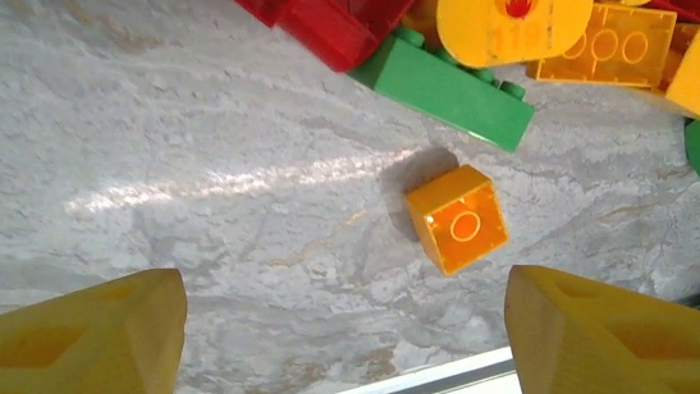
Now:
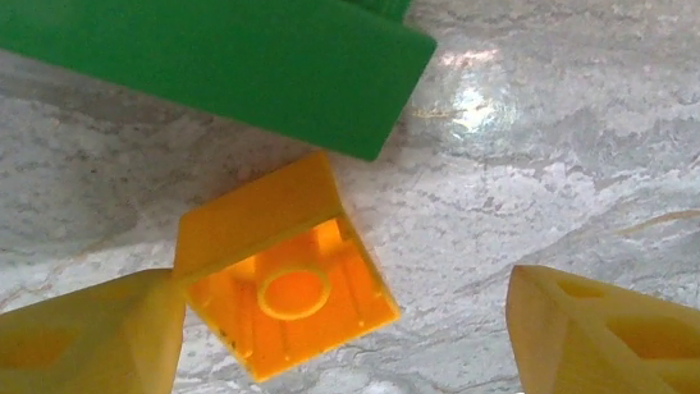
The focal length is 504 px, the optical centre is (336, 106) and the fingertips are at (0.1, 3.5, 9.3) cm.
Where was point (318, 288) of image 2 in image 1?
[475, 224]
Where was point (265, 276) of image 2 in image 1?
[453, 217]
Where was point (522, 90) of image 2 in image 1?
[547, 137]
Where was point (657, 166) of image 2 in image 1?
[611, 179]
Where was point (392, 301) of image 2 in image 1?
[506, 231]
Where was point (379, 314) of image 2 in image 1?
[499, 238]
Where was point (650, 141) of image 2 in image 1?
[607, 165]
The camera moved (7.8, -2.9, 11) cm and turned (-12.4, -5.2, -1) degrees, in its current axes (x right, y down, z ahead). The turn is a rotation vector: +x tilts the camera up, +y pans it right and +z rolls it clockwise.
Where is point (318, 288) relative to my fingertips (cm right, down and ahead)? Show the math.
Same point in image 1: (475, 224)
Lens distortion: small
Corrected for the turn = (475, 224) rotated by (12.4, 5.2, 1) degrees = (520, 117)
Disparity in x = 520 − 318 = 202 px
Pixels from centre = 520 − 336 = 184 px
Depth = (focal length × move right − pixels from centre × move ahead) / disparity = (504 × 7.8 − 184 × 11) / 202 = (3931.2 − 2024) / 202 = 1907.2 / 202 = 9.4 cm
Right of the camera = (x − centre x) × depth / focal length = (318 − 336) × 9.4 / 504 = -0.3 cm
Down from the camera = (y − centre y) × depth / focal length = (288 − 106) × 9.4 / 504 = 3.4 cm
From the fingertips = (right, down, depth) − fingertips = (-0.3, 3.4, 9.4) − (0.1, 3.5, 9.3) = (-0.4, -0.1, 0.1) cm
If I closed now, would that point be between the fingertips? yes
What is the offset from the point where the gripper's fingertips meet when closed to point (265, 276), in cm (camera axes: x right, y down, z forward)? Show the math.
Same point in image 1: (453, 217)
Lens distortion: small
Corrected for the turn = (453, 217) rotated by (12.4, 5.2, 1) degrees = (498, 110)
Disparity in x = 498 − 265 = 233 px
Pixels from centre = 498 − 336 = 162 px
Depth = (focal length × move right − pixels from centre × move ahead) / disparity = (504 × 7.8 − 162 × 11) / 233 = (3931.2 − 1782) / 233 = 2149.2 / 233 = 9.2 cm
Right of the camera = (x − centre x) × depth / focal length = (265 − 336) × 9.2 / 504 = -1.3 cm
Down from the camera = (y − centre y) × depth / focal length = (276 − 106) × 9.2 / 504 = 3.1 cm
From the fingertips = (right, down, depth) − fingertips = (-1.3, 3.1, 9.2) − (0.1, 3.5, 9.3) = (-1.4, -0.4, -0.1) cm
If I closed now, would that point be between the fingertips? yes
